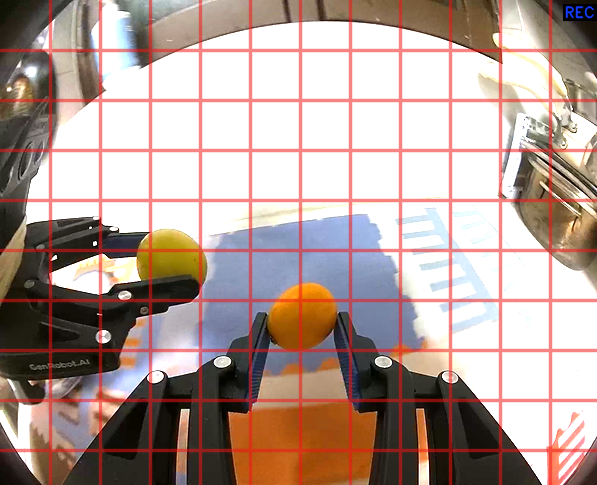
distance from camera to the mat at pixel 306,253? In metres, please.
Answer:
0.245 meters
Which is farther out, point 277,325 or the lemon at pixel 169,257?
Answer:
the lemon at pixel 169,257
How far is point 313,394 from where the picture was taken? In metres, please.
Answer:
0.142 meters
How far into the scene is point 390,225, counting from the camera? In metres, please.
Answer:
0.261 meters
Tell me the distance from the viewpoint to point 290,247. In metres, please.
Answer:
0.254 meters
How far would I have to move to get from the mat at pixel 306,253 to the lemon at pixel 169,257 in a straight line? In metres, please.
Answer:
0.147 meters
